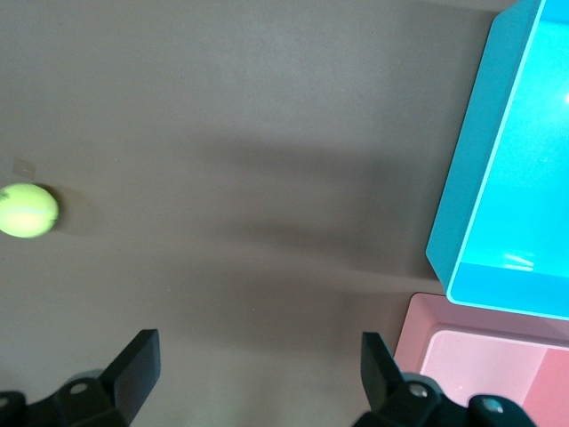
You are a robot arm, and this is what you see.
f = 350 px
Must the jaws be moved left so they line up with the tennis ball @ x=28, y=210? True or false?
True
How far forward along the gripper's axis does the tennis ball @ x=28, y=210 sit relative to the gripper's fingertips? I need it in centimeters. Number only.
26.9
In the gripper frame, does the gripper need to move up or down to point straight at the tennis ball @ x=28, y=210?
up
